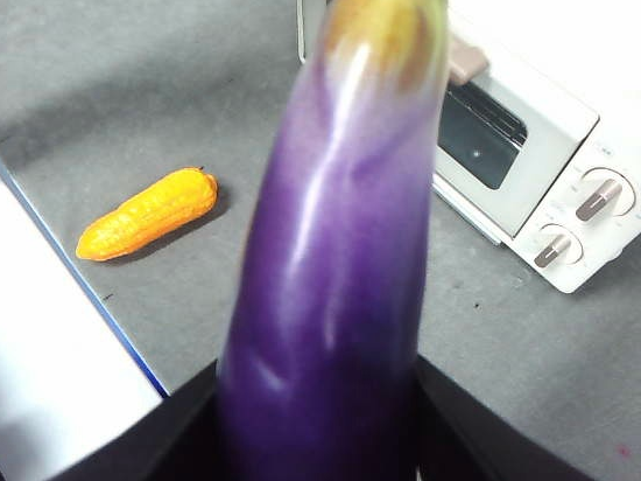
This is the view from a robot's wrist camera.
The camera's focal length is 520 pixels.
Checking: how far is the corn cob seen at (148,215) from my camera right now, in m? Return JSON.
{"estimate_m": 0.470}

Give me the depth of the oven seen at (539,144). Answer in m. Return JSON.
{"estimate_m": 0.380}

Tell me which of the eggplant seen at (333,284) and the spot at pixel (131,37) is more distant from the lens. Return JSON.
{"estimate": "spot at pixel (131,37)"}

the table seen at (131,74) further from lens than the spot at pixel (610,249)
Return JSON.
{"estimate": true}

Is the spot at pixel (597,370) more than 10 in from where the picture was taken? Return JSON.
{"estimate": true}

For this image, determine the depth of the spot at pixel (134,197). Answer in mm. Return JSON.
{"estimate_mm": 477}

